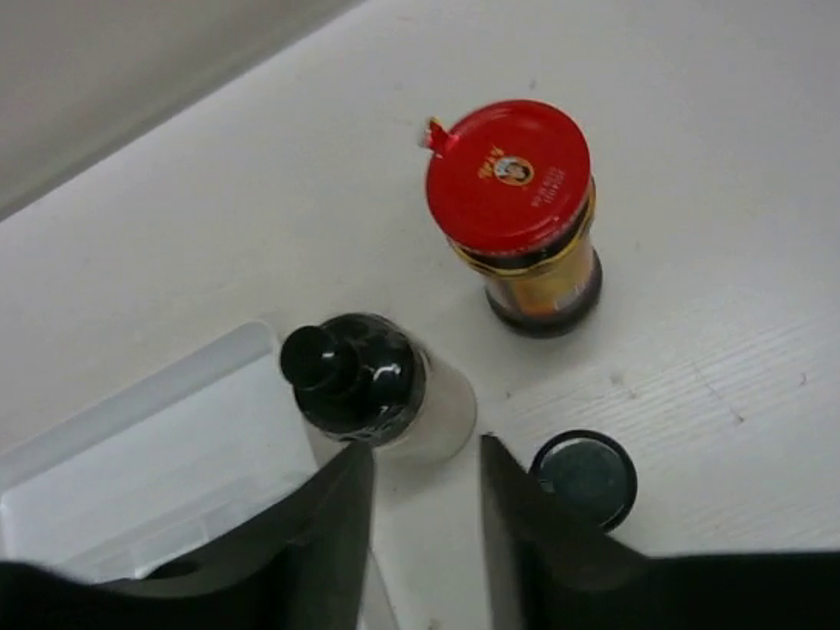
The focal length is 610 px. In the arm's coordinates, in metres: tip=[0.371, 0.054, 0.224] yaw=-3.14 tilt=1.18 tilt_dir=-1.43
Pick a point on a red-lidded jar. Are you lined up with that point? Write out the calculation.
Red-lidded jar: pixel (509, 180)
Where the gripper would land if lowered straight down: (551, 504)
Error right in the image ≈ 0.012 m, after correcting for the viewing angle (in raw pixels, the point is left of the landing spot)
Error up in the image ≈ 0.113 m
Image right, in the arm's axes = (cos(yaw), sin(yaw)) = (cos(-3.14), sin(-3.14)) = (-1.000, -0.002)
Image up, in the arm's axes = (-sin(yaw), cos(yaw)) = (0.002, -1.000)
Move = error right * image right + error up * image up = 0.012 * (-1.000, -0.002) + 0.113 * (0.002, -1.000) = (-0.012, -0.113) m
Target = tip + move = (0.371, 0.054) + (-0.012, -0.113) = (0.359, -0.059) m
Length of the move = sqrt((-0.012)^2 + (-0.113)^2) = 0.114 m
Lined up (within 0.02 m)? 0.114 >= 0.02, so no
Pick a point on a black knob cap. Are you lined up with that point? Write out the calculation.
Black knob cap: pixel (317, 361)
Where the gripper would land if lowered straight down: (551, 504)
Error right in the image ≈ -0.065 m
Error up in the image ≈ 0.047 m
Image right, in the arm's axes = (cos(yaw), sin(yaw)) = (cos(-3.14), sin(-3.14)) = (-1.000, -0.002)
Image up, in the arm's axes = (-sin(yaw), cos(yaw)) = (0.002, -1.000)
Move = error right * image right + error up * image up = -0.065 * (-1.000, -0.002) + 0.047 * (0.002, -1.000) = (0.065, -0.047) m
Target = tip + move = (0.371, 0.054) + (0.065, -0.047) = (0.436, 0.007) m
Length of the move = sqrt(0.065^2 + (-0.047)^2) = 0.080 m
Lined up (within 0.02 m)? 0.080 >= 0.02, so no
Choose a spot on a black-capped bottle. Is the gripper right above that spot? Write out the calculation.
Black-capped bottle: pixel (366, 380)
Where the gripper would land if lowered straight down: (551, 504)
Error right in the image ≈ -0.053 m
Error up in the image ≈ 0.044 m
Image right, in the arm's axes = (cos(yaw), sin(yaw)) = (cos(-3.14), sin(-3.14)) = (-1.000, -0.002)
Image up, in the arm's axes = (-sin(yaw), cos(yaw)) = (0.002, -1.000)
Move = error right * image right + error up * image up = -0.053 * (-1.000, -0.002) + 0.044 * (0.002, -1.000) = (0.053, -0.044) m
Target = tip + move = (0.371, 0.054) + (0.053, -0.044) = (0.424, 0.010) m
Length of the move = sqrt(0.053^2 + (-0.044)^2) = 0.069 m
Lined up (within 0.02 m)? 0.069 >= 0.02, so no
